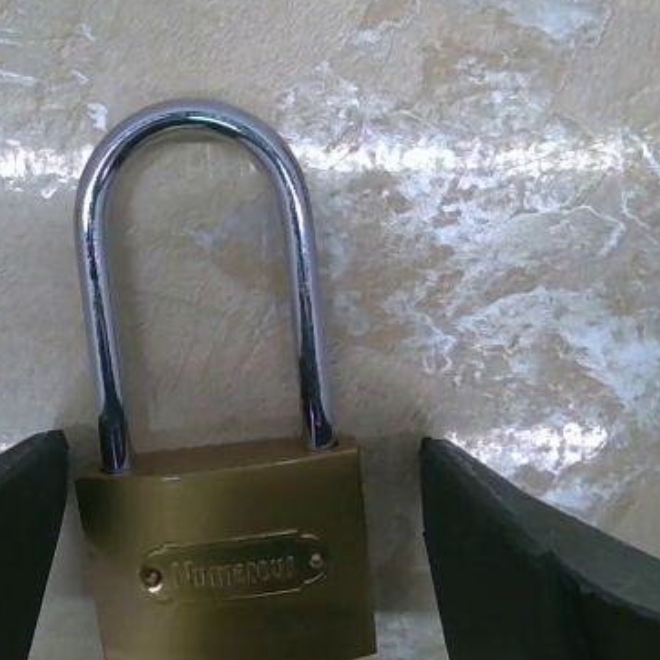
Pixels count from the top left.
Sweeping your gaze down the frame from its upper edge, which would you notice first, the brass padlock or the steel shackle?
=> The steel shackle
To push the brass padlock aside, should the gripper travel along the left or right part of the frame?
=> Left
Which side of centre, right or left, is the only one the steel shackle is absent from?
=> Right
